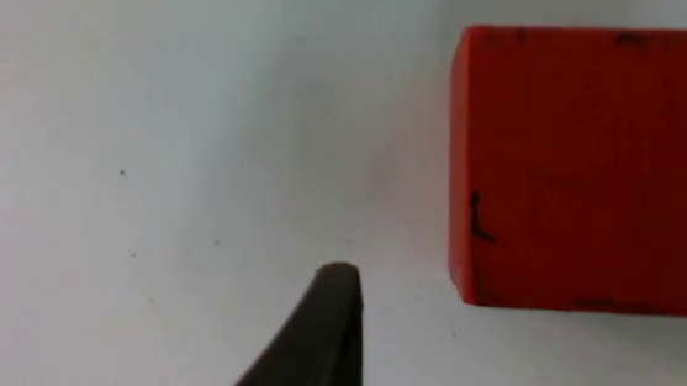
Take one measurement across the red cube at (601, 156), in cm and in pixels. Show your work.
True span: about 4.8 cm
Endpoints: (599, 309), (603, 29)
Apparent span = sqrt((603 - 599)^2 + (309 - 29)^2) = 280 px
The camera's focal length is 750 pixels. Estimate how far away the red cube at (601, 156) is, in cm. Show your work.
Depth = focal length * true span / apparent span = 750 * 4.8 / 280 = 12.9 cm
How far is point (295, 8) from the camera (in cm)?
18.4
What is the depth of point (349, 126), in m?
0.179
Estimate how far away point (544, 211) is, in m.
0.127
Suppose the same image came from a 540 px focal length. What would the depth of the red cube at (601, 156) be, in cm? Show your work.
Depth = focal length * true span / apparent span = 540 * 4.8 / 280 = 9.3 cm
